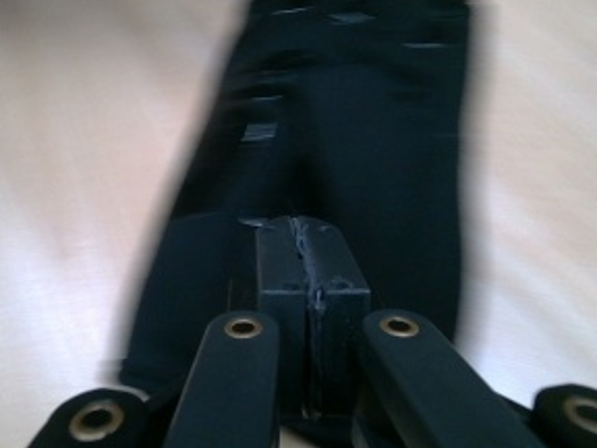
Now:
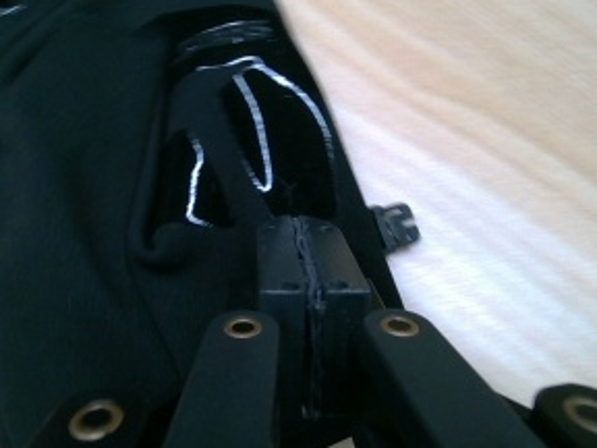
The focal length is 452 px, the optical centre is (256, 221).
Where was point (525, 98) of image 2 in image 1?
out of view
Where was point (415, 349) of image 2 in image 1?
on the gripper
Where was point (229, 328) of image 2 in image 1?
on the gripper
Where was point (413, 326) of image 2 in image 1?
on the gripper
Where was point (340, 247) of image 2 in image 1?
on the gripper
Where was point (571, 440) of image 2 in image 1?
on the gripper
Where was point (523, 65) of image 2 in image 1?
out of view
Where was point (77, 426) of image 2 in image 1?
on the gripper
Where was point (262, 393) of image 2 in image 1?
on the gripper
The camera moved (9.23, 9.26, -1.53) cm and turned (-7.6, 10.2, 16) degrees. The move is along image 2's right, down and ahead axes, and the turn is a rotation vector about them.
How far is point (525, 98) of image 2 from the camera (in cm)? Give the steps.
In image 1: out of view, so can't triangulate
Estimated depth ≈ 13.8 cm
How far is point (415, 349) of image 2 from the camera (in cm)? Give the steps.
In image 1: it moves with the camera, so can't triangulate
Estimated depth ≈ 6.3 cm
